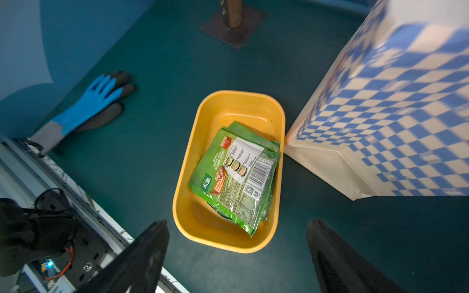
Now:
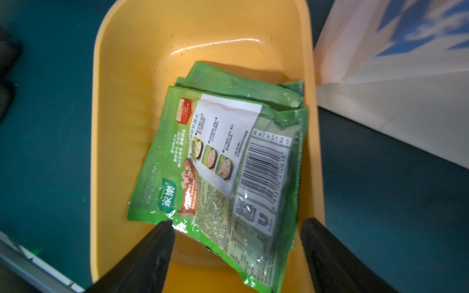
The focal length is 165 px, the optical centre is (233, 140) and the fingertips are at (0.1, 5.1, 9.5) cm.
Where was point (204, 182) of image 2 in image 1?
[230, 177]
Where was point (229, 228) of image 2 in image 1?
[238, 199]
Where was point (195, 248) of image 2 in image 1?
[212, 218]
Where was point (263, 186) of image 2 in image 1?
[258, 180]
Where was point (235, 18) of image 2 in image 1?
[256, 109]
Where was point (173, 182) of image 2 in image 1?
[210, 176]
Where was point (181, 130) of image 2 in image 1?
[222, 151]
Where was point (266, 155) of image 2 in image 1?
[261, 168]
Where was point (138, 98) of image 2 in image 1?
[204, 132]
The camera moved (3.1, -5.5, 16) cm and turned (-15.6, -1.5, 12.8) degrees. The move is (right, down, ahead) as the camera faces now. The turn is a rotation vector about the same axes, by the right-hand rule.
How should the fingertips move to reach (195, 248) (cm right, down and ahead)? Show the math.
Match in image 1: (212, 218)
Lens distortion: small
With the camera's turn undone = (212, 218) rotated by (15.6, 1.5, -12.8) degrees = (229, 170)
Shift in y = 170 − 248 = -78 px
Pixels from centre = 170 − 140 = 30 px
Depth = (focal length × move down − pixels from centre × move ahead) ÷ shift = (165 × (-5.5) − 30 × 16) ÷ (-78) = (-907.5 − 480) ÷ (-78) = -1387.5 ÷ (-78) = 17.8 cm
Right of the camera ≈ -4.2 cm
Down from the camera ≈ 10.9 cm
From the fingertips = (right, down, depth) − fingertips = (-4.2, 10.9, 17.8) − (0.1, 5.1, 9.5) = (-4.3, 5.8, 8.3) cm
Between the fingers? no
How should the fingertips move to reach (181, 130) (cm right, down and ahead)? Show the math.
Match in image 1: (222, 151)
Lens distortion: small
With the camera's turn undone = (222, 151) rotated by (15.6, 1.5, -12.8) degrees = (224, 108)
Shift in x = 224 − 181 = 43 px
Pixels from centre = 224 − 233 = -9 px
Depth = (focal length × move right − pixels from centre × move ahead) ÷ shift = (165 × 3.1 − (-9) × 16) ÷ 43 = (511.5 − (-144)) ÷ 43 = 655.5 ÷ 43 = 15.2 cm
Right of the camera = (x − centre x) × depth ÷ focal length = (181 − 233) × 15.2 ÷ 165 = -4.8 cm
Down from the camera = (y − centre y) × depth ÷ focal length = (130 − 140) × 15.2 ÷ 165 = -0.9 cm
From the fingertips = (right, down, depth) − fingertips = (-4.8, -0.9, 15.2) − (0.1, 5.1, 9.5) = (-4.9, -6.0, 5.7) cm
Between the fingers? no
